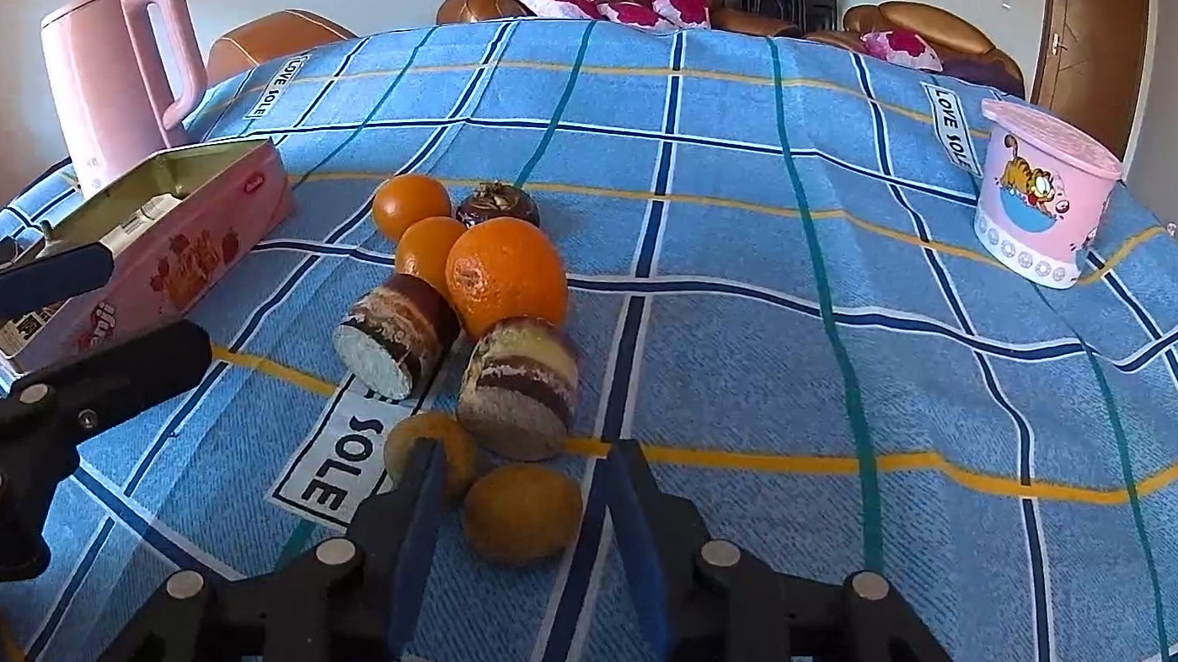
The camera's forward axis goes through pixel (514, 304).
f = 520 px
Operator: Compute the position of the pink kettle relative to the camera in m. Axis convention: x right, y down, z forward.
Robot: (-0.392, -0.201, 0.362)
